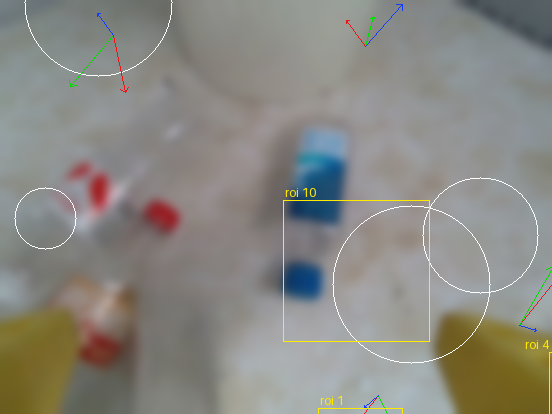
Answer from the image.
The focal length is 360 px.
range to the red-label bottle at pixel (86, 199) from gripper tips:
232 mm
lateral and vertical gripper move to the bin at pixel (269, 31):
11 mm right; 66 mm up
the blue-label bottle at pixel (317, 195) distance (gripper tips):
202 mm
